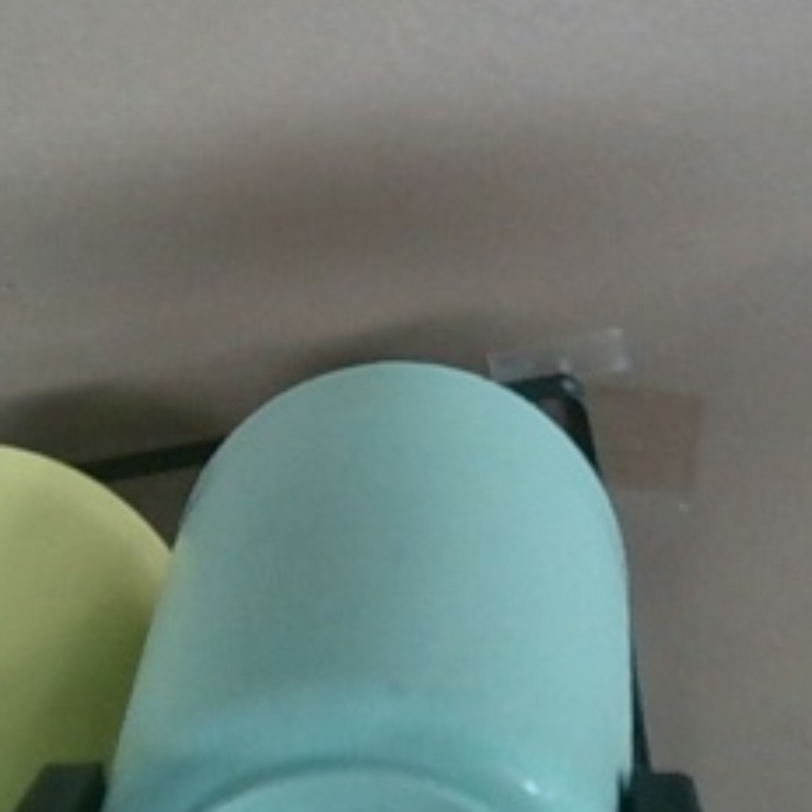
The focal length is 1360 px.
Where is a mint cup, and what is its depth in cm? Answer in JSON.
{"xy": [369, 796], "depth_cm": 13.3}
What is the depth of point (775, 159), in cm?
28.7
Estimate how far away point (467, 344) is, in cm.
29.8
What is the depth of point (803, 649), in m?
0.32
